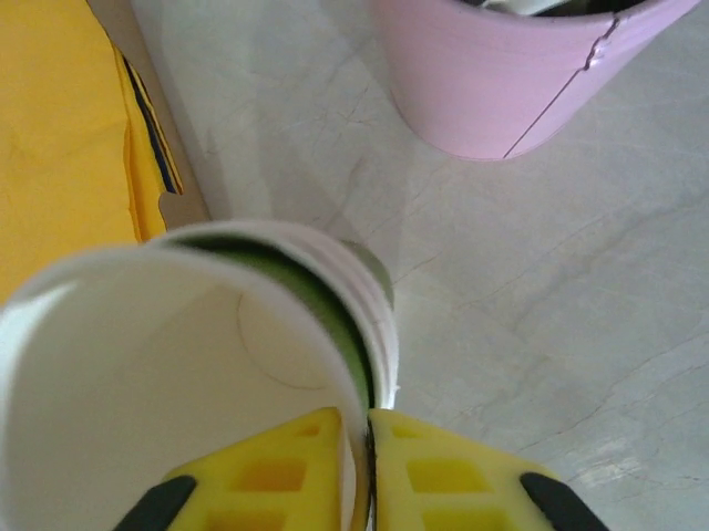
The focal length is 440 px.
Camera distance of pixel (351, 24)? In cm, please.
About 24.7 cm.
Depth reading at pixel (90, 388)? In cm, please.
About 11.6 cm.
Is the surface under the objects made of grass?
No, it's a smooth grey surface.
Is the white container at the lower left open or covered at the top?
Open at the top
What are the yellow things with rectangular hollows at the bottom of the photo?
They are the fingers of the gripper.
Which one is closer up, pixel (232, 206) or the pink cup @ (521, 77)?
The pink cup @ (521, 77).
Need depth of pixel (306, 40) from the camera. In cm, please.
About 25.2 cm.
